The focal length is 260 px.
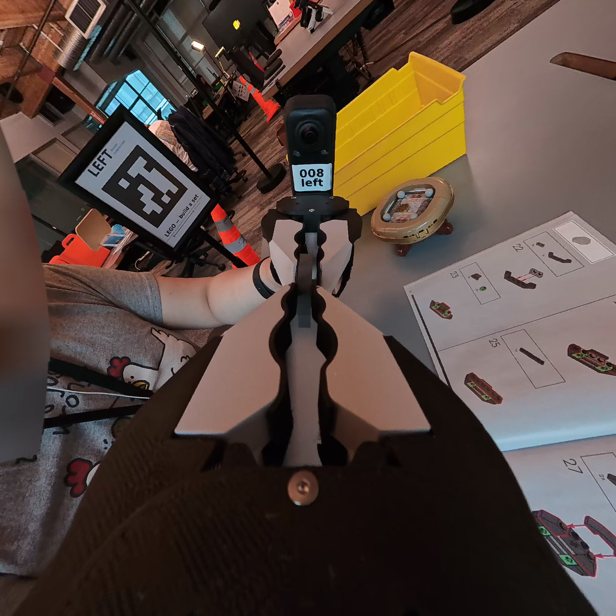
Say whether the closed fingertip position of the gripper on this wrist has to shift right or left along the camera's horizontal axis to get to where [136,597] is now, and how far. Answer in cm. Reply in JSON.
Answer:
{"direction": "left", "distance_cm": 2.4}

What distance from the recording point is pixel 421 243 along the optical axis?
1.152 ft

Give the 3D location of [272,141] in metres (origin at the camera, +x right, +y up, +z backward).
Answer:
(-0.512, 2.435, -3.769)

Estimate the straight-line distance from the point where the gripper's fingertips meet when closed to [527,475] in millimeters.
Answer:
213

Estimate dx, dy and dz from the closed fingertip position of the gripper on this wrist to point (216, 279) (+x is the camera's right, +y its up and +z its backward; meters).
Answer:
(-0.164, 0.038, -0.314)

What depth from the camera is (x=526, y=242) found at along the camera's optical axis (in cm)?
27.3

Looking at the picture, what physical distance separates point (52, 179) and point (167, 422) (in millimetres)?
7085

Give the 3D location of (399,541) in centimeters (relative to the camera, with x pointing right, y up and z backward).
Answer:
(1.5, -3.9, -4.3)

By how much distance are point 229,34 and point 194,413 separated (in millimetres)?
6966

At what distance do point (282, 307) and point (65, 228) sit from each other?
228.88 inches

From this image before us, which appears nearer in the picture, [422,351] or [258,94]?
[422,351]

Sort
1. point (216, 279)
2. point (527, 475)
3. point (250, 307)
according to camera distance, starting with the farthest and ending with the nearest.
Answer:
point (216, 279) > point (250, 307) > point (527, 475)

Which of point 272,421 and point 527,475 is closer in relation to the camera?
point 272,421

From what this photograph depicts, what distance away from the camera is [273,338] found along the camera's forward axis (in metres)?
0.094

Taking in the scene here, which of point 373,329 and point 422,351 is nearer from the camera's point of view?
point 373,329

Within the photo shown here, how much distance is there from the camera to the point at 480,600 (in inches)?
1.49

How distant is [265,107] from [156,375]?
5370mm

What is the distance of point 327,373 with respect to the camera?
0.262ft

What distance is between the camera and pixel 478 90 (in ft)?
1.476

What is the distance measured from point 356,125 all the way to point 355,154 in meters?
0.050

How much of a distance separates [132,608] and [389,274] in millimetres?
364

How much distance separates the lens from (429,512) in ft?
0.154

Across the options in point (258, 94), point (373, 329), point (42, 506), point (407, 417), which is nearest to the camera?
point (407, 417)

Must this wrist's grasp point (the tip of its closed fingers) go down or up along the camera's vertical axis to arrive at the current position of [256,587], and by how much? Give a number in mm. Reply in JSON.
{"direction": "down", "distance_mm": 55}

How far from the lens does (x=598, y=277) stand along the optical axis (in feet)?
0.731

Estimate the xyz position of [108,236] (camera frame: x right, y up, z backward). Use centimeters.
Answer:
(-183.1, 65.5, -237.0)

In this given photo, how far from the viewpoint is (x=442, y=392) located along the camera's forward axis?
7.4 centimetres
